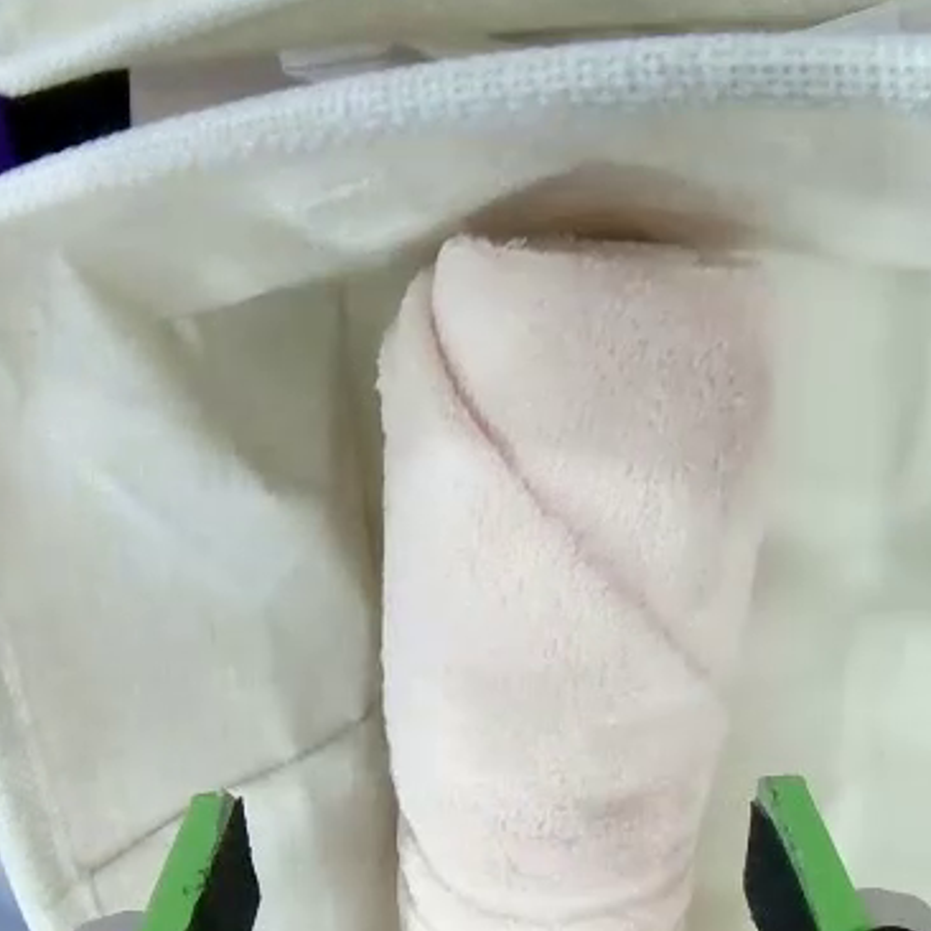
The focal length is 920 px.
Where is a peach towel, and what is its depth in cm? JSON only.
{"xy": [563, 621], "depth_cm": 15.7}
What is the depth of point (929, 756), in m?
0.213
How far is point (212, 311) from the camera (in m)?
0.179
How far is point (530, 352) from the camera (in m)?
0.140
